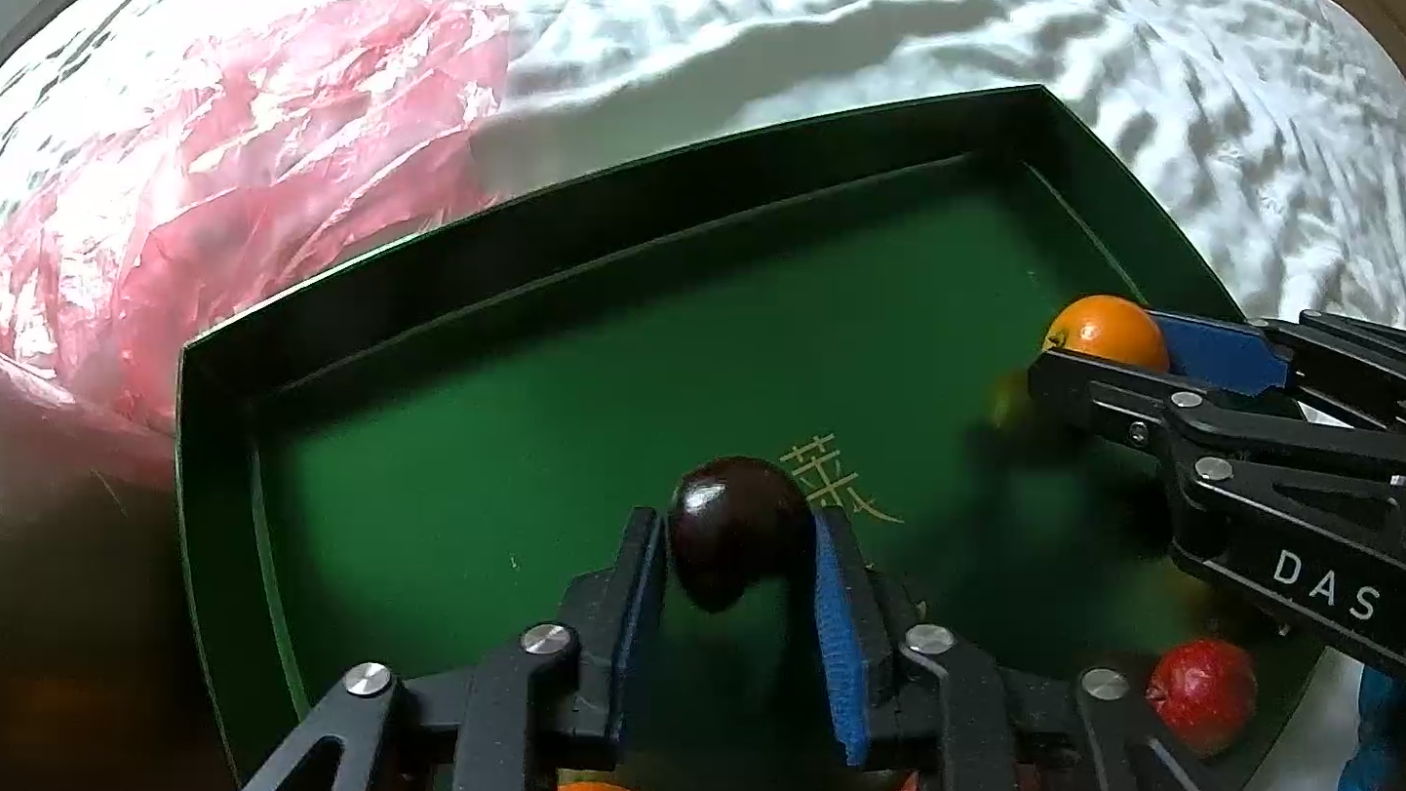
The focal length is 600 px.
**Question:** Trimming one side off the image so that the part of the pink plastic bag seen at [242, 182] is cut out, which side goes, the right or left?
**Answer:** left

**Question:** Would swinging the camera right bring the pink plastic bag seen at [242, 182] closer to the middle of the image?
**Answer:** no

